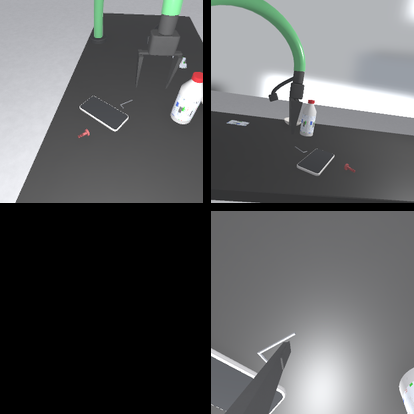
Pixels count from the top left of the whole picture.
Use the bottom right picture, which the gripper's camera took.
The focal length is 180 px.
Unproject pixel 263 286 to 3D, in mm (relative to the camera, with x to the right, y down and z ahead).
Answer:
(-44, -24, 170)

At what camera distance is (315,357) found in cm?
19.4

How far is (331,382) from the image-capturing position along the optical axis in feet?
0.675

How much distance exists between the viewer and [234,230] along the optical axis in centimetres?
15.3

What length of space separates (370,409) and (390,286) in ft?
0.518

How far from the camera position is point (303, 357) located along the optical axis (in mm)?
197

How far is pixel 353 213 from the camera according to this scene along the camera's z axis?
132mm

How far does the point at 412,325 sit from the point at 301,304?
0.358 ft

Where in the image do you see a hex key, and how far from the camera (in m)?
[273,345], 0.193 m

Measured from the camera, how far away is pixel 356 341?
178 mm

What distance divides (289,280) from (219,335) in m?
0.098

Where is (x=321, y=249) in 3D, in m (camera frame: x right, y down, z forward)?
(0.008, -0.053, 0.147)

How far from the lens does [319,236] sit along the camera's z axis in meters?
0.143

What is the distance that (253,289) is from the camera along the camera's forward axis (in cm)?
17.2

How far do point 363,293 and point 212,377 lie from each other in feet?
0.615
